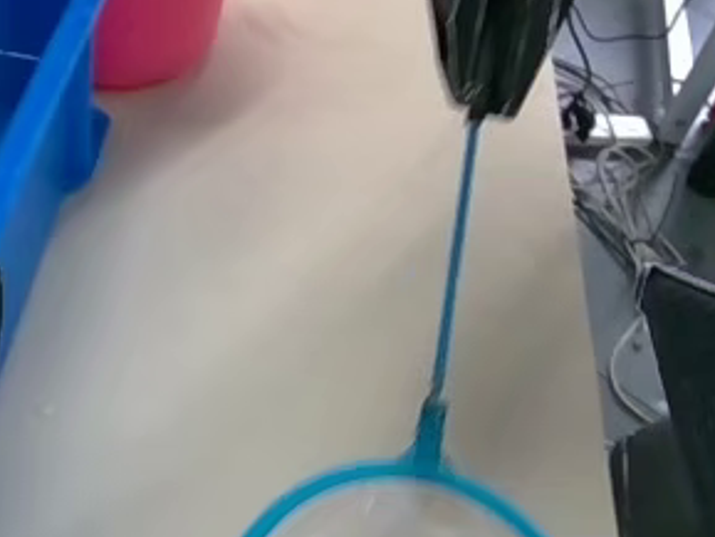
Work out how far point <711, 506> is from the camera's viewpoint. (Unit: millimetres)
89
Looking at this photo, is point <164, 421> or point <176, 144> farther from where the picture was taken?
point <176, 144>
For the log: distance between point <174, 332> and point <300, 23>, in millimetres?
193
Which is nearer to us in this shot, point <176, 466> or point <216, 186>?
point <176, 466>
Of point <174, 332> and point <300, 23>, which one is farther from the camera?
point <300, 23>
